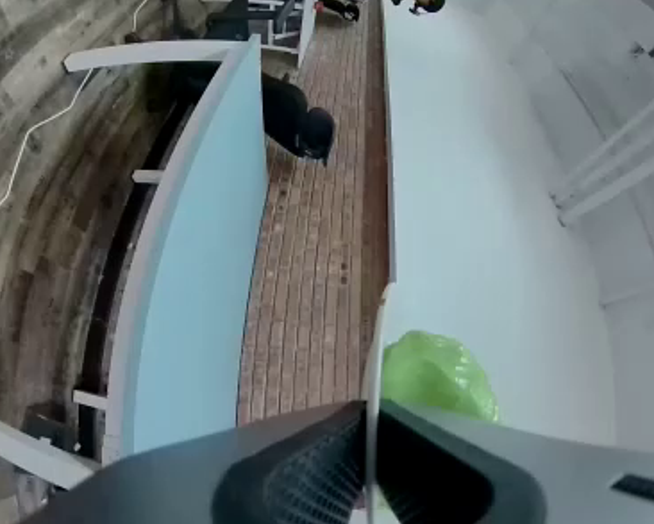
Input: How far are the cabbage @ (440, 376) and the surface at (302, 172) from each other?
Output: 148.8 cm
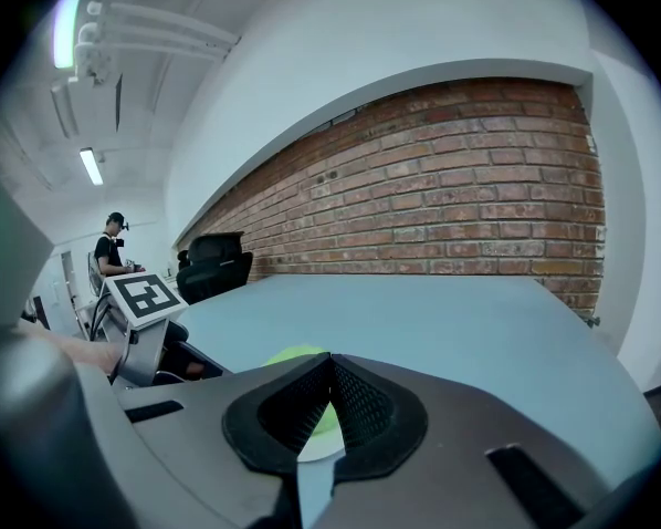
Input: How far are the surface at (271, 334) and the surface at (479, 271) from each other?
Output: 62.5 cm
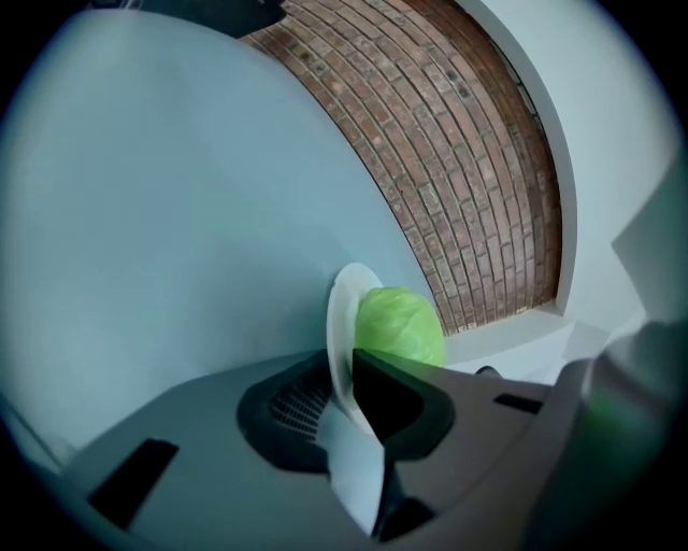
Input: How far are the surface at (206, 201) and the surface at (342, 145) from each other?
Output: 44.1 cm
